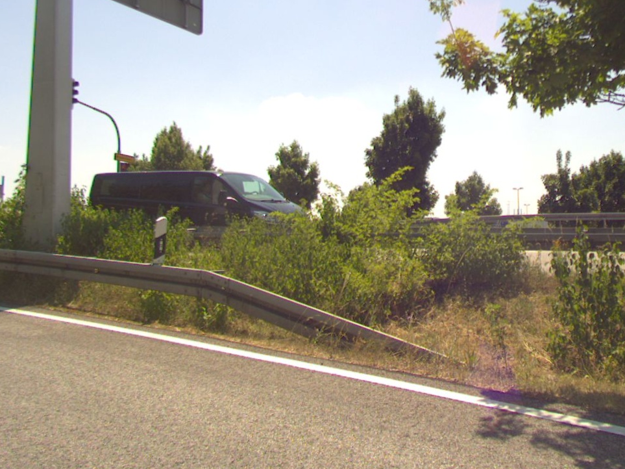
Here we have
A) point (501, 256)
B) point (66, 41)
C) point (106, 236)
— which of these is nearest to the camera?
point (501, 256)

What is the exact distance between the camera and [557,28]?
4564mm

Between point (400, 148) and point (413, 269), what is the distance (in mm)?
27650

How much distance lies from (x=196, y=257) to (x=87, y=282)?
1.53m

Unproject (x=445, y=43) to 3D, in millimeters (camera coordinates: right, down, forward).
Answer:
(1224, -1704, 5746)

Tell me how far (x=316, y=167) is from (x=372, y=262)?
43228 millimetres

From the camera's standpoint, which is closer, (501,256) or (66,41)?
(501,256)

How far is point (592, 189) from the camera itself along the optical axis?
43.2m

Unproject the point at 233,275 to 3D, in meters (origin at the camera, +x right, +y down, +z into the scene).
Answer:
(-1.02, 0.53, 9.05)

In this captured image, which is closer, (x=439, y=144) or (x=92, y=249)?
(x=92, y=249)

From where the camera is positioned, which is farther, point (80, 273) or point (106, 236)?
point (106, 236)

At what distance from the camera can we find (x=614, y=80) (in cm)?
497

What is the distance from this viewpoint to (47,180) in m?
11.7

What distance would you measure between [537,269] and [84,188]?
875cm

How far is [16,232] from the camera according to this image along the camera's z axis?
11086mm

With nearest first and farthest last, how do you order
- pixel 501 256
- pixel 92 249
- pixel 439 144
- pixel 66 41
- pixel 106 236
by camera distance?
pixel 501 256, pixel 92 249, pixel 106 236, pixel 66 41, pixel 439 144

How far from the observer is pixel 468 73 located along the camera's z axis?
5.56 meters

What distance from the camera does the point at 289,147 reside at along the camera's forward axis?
173ft

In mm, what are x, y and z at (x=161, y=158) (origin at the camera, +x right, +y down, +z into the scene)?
(-11068, -5583, 50355)

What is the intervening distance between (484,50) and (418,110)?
29955 mm

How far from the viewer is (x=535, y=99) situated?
18.7 ft

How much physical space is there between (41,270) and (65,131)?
3.02 metres

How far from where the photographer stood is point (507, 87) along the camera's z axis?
18.8 feet
